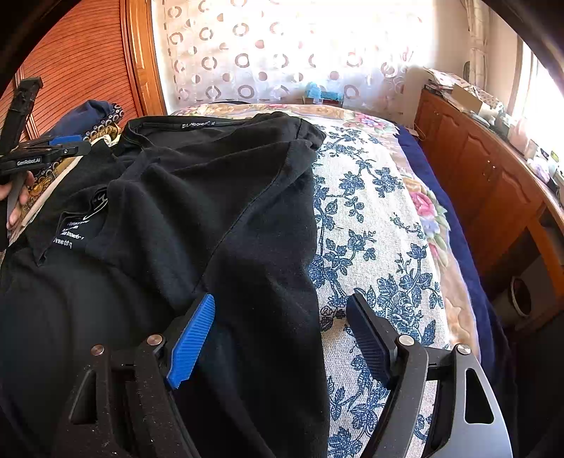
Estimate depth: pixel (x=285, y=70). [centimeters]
139.3 cm
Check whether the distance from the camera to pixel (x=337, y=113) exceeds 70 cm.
yes
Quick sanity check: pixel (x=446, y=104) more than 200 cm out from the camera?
no
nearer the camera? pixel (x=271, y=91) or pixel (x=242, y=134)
pixel (x=242, y=134)
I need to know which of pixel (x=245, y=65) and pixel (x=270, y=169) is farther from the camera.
pixel (x=245, y=65)
